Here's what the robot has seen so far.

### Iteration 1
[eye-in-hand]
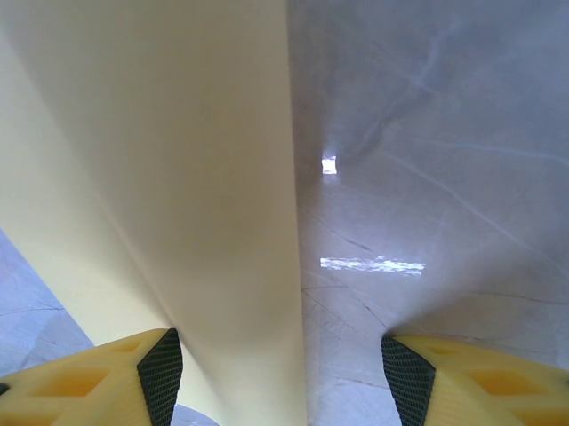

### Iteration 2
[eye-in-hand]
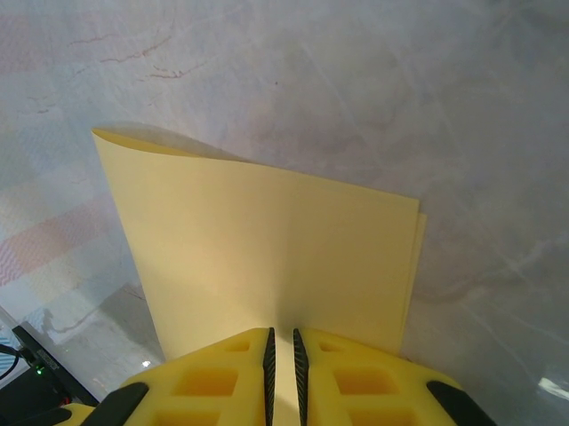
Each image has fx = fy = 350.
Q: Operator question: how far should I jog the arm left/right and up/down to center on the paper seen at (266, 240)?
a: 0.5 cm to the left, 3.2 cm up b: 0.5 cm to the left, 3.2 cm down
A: a
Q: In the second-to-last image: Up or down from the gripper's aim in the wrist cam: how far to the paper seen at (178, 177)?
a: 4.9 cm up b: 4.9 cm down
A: a
